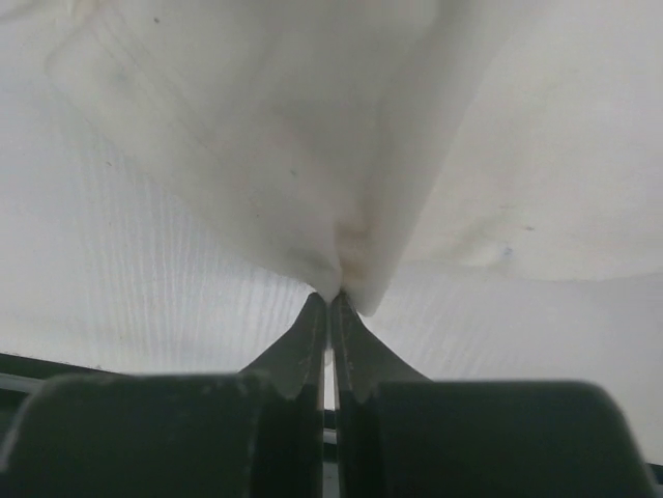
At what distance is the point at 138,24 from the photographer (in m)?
0.11

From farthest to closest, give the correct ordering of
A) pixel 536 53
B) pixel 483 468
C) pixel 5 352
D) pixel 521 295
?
pixel 5 352
pixel 521 295
pixel 536 53
pixel 483 468

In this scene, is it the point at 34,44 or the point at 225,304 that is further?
the point at 225,304

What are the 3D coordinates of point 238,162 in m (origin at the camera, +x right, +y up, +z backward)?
(-0.031, 0.031, -0.135)

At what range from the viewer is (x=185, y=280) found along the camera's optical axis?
0.522 feet

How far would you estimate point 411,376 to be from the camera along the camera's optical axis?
79 millimetres

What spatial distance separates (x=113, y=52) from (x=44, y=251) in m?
0.08

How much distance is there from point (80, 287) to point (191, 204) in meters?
0.06

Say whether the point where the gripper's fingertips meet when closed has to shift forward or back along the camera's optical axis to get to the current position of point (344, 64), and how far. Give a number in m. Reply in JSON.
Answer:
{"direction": "back", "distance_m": 0.031}

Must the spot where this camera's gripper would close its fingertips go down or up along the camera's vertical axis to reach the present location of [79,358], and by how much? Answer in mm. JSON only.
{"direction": "down", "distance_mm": 30}

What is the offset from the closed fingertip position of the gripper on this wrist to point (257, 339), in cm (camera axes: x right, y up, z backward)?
(-3.1, -1.9, -2.5)

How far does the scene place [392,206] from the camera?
0.14 m

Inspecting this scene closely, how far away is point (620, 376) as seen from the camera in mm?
180

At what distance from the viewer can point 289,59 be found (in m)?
0.12

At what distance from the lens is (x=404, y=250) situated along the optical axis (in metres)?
0.15

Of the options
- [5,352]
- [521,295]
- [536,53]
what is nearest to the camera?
[536,53]

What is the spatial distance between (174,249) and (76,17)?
0.08 m

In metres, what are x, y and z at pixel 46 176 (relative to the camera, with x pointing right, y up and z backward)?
(-0.099, 0.027, -0.139)

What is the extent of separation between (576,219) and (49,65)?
17.8 cm

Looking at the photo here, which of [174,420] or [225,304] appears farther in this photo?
[225,304]

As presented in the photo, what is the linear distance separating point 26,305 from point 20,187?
5.6cm

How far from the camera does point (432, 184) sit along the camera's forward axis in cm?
13.7

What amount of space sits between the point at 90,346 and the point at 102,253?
0.05 meters

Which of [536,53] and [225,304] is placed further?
[225,304]

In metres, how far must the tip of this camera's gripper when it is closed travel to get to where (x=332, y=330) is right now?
0.04

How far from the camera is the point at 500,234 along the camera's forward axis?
0.14 m

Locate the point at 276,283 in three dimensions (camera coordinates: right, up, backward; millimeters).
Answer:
(-22, -11, -159)
